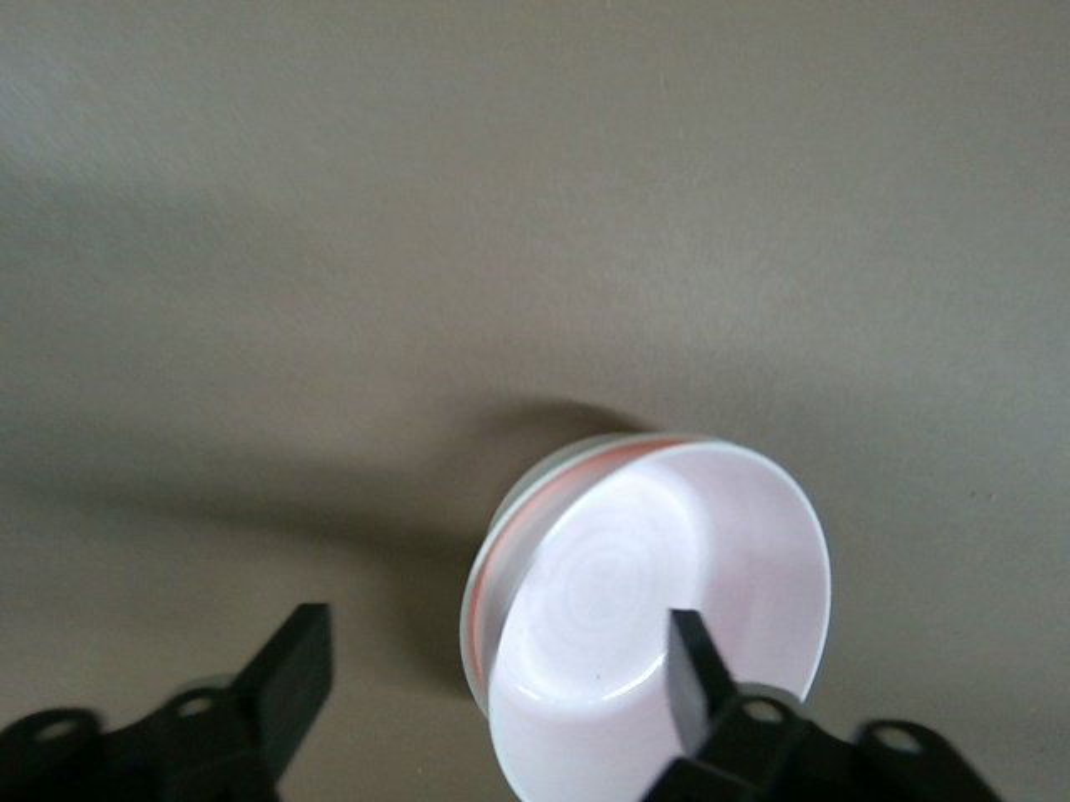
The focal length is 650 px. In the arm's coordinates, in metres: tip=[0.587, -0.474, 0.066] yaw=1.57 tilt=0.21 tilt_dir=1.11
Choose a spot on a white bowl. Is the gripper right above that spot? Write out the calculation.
White bowl: pixel (487, 578)
Going straight down, the gripper lands at: (494, 632)
Error right in the picture ≈ 0.000 m
Error up in the picture ≈ 0.009 m
Picture right, in the arm's axes = (cos(yaw), sin(yaw)) = (cos(1.57), sin(1.57)) = (0.001, 1.000)
Picture up, in the arm's axes = (-sin(yaw), cos(yaw)) = (-1.000, 0.001)
Move = error right × picture right + error up × picture up = 0.000 × (0.001, 1.000) + 0.009 × (-1.000, 0.001) = (-0.009, 0.000) m
Target = tip + move = (0.587, -0.474) + (-0.009, 0.000) = (0.578, -0.474) m
Distance to move = √((-0.009)² + 0.000²) = 0.009 m
Lined up (within 0.02 m)? 0.009 < 0.02, so yes
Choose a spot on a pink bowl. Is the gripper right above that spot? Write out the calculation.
Pink bowl: pixel (669, 552)
Going straight down, the gripper lands at: (494, 632)
Error right in the picture ≈ 0.067 m
Error up in the picture ≈ -0.001 m
Picture right, in the arm's axes = (cos(yaw), sin(yaw)) = (cos(1.57), sin(1.57)) = (0.001, 1.000)
Picture up, in the arm's axes = (-sin(yaw), cos(yaw)) = (-1.000, 0.001)
Move = error right × picture right + error up × picture up = 0.067 × (0.001, 1.000) + (-0.001) × (-1.000, 0.001) = (0.001, 0.067) m
Target = tip + move = (0.587, -0.474) + (0.001, 0.067) = (0.588, -0.407) m
Distance to move = √(0.001² + 0.067²) = 0.067 m
Lined up (within 0.02 m)? 0.067 ≥ 0.02, so no
